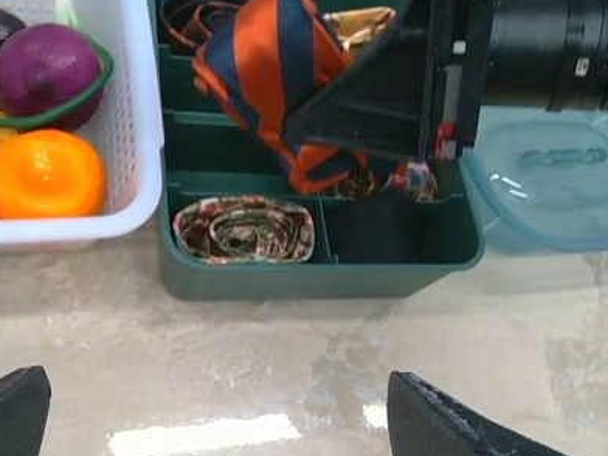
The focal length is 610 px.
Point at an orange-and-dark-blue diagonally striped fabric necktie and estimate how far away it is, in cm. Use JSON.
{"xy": [278, 53], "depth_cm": 31.4}
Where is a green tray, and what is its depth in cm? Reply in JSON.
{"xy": [213, 158], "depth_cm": 48.7}
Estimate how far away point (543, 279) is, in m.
0.550
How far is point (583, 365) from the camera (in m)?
0.526
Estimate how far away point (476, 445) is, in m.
0.095
